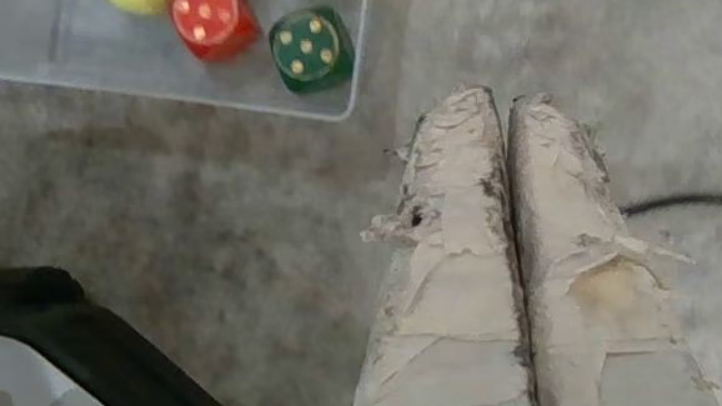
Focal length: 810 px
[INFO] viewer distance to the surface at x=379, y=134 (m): 0.605
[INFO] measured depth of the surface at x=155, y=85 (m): 0.629
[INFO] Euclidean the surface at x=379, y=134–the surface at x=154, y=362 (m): 0.247
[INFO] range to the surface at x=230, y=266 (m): 0.627
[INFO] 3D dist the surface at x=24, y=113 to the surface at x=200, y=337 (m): 0.222
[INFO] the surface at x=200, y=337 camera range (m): 0.634
